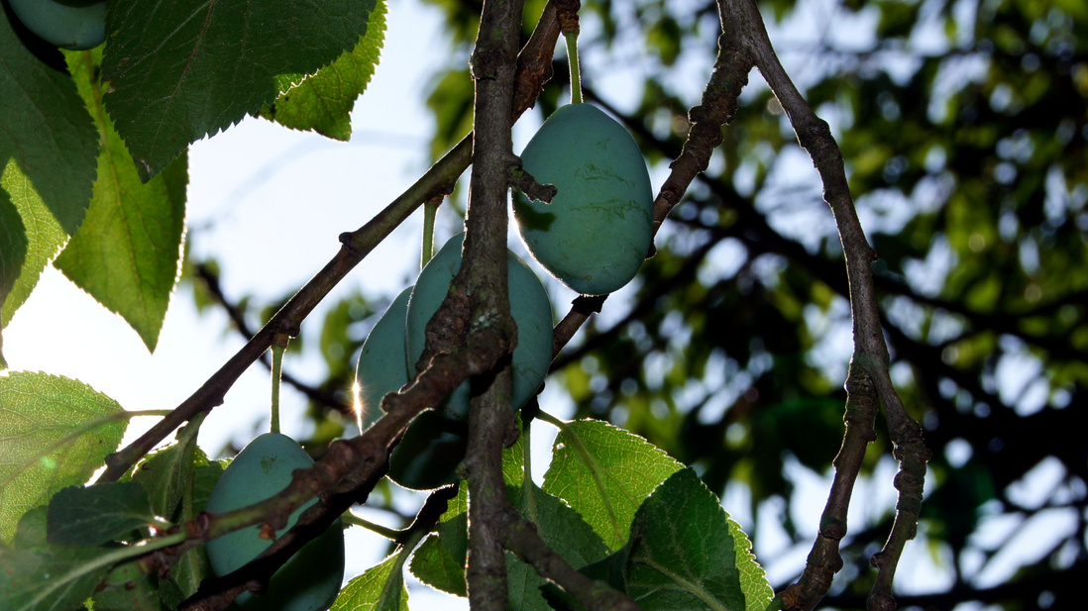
**Question:** How far does pixel (149, 126) lie from the point of view of this shot? (in m) Just the number.
**Answer:** 0.367

**Question:** How far is the plum fruit at pixel (586, 200) from me, looking through this camera? (in m) Just the number.
**Answer:** 0.372

**Question:** distance camera the green plum at pixel (423, 432)
(in m) Just the number.
**Answer:** 0.383

**Question:** For my depth test, please say which of pixel (683, 533) and pixel (614, 493) is the farther object.
**Answer:** pixel (614, 493)

**Question:** What distance separates pixel (76, 134) from the camera? (in m) Just the number.
**Answer:** 0.424

**Question:** What's the 3D distance the plum fruit at pixel (586, 200) to the green plum at pixel (423, 432)? (in m) Just the number.
**Answer:** 0.063

